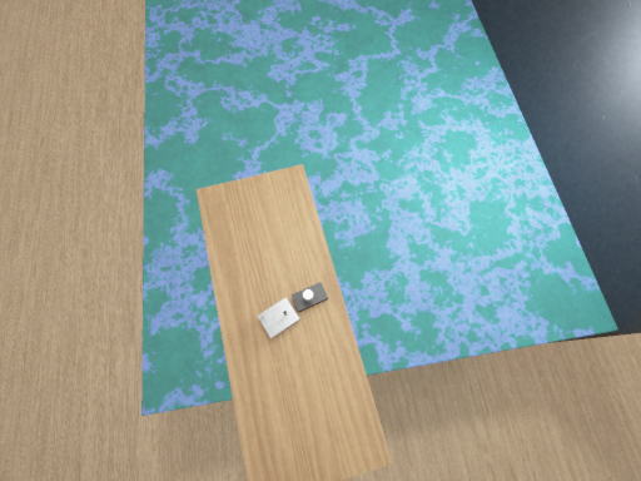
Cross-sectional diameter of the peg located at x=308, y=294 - 0.8 inches
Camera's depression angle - 70°
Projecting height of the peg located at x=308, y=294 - 1.2 inches
